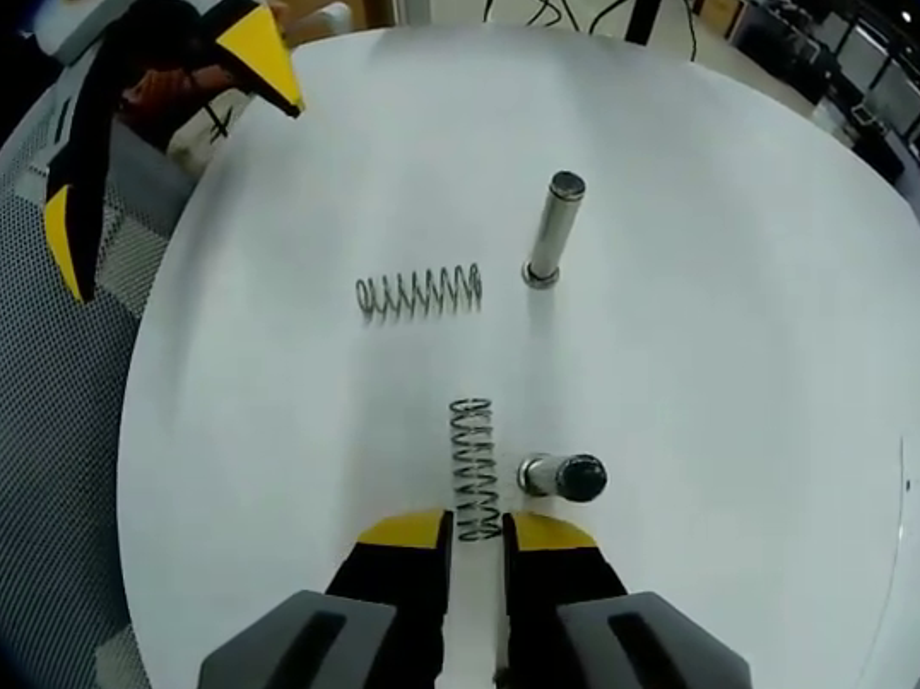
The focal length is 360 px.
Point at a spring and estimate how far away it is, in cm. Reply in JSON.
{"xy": [469, 416], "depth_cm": 13.8}
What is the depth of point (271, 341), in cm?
14.9
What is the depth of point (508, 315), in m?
0.152
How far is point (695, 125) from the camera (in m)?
0.209
